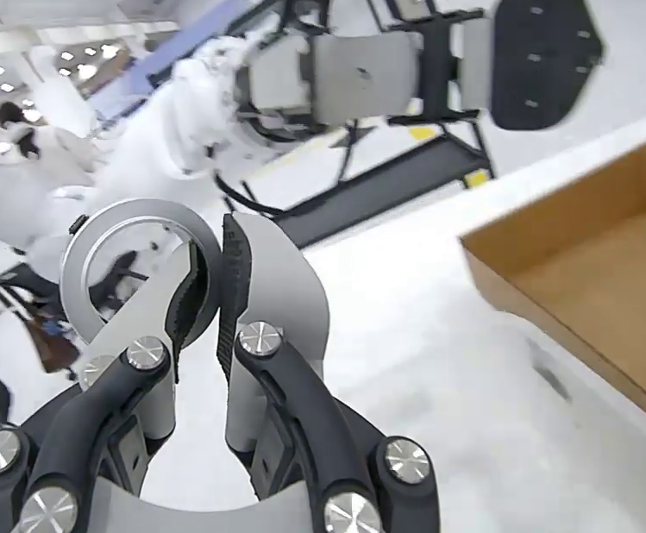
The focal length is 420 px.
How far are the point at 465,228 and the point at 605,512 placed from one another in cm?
33.5

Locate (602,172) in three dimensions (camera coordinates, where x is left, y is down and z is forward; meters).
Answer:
(-0.252, -0.084, 0.430)

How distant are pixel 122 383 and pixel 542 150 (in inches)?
82.57

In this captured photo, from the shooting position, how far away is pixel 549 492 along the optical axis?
0.309 m

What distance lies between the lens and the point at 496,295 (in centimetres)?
42.4

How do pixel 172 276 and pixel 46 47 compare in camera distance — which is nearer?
pixel 172 276

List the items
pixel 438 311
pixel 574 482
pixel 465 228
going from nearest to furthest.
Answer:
pixel 574 482 → pixel 438 311 → pixel 465 228

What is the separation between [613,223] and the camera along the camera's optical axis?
453 millimetres

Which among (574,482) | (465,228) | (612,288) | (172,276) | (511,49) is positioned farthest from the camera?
(465,228)

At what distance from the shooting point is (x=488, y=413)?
36.7 cm

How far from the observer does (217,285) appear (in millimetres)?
122

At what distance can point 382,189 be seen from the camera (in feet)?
4.995

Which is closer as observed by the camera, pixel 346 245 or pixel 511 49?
pixel 511 49

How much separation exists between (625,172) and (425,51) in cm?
31.3

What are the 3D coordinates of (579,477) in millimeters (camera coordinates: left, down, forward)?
(-162, 136, 309)

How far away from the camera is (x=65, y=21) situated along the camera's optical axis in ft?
15.124

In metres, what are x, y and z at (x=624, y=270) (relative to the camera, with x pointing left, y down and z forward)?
(-0.258, 0.004, 0.416)

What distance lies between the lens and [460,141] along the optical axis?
1.464 metres

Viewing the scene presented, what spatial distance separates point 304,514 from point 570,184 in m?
0.445

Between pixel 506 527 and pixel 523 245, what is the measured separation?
0.822 ft

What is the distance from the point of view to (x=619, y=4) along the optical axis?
8.780 ft

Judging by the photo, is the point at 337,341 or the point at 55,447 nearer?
the point at 55,447

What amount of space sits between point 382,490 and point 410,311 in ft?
1.409
